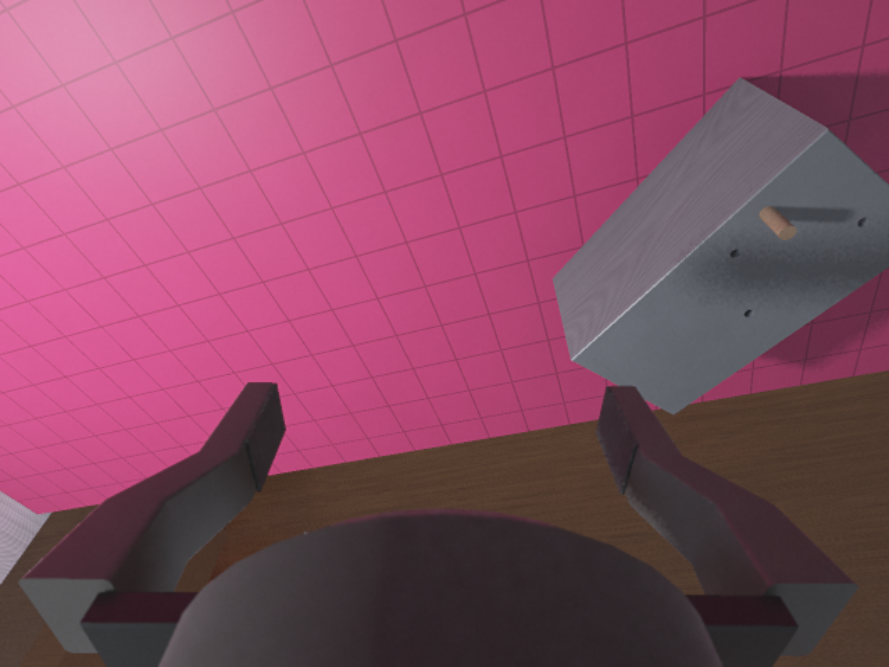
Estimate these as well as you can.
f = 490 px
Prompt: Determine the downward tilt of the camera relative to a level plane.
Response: 50 degrees

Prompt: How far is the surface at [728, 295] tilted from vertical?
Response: 90 degrees

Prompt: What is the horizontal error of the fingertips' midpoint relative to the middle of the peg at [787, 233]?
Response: 12.8 centimetres

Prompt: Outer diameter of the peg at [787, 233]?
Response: 0.6 centimetres

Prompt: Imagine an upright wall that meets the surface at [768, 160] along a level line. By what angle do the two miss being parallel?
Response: 0 degrees

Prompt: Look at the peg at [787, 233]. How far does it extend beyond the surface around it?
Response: 1.7 centimetres

